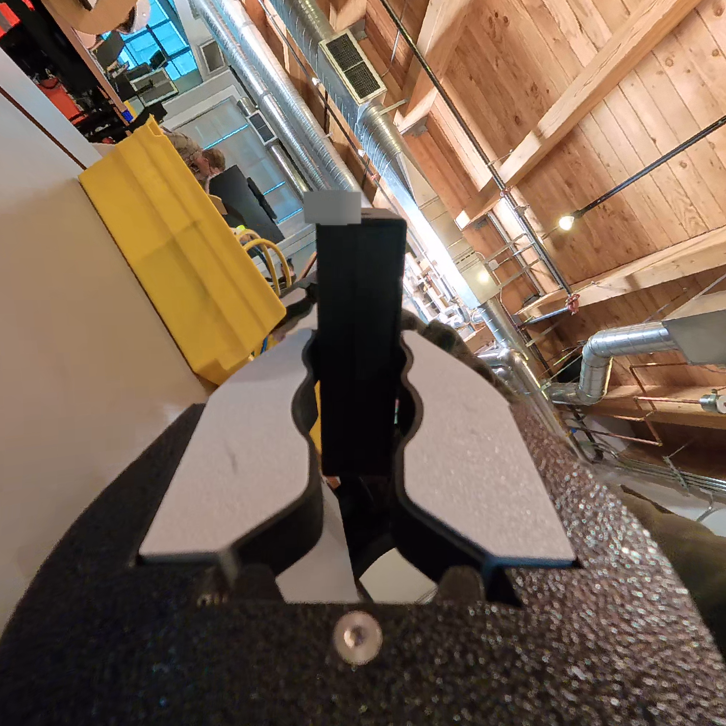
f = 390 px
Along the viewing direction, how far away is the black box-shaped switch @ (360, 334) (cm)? ~11.4 centimeters
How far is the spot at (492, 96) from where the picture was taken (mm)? ~3474 millimeters
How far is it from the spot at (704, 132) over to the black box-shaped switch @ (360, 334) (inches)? ~124.0 inches
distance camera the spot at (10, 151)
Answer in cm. ~28.0 centimeters
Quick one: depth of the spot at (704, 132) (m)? ~2.259 meters
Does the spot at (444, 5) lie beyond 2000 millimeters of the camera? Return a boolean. true
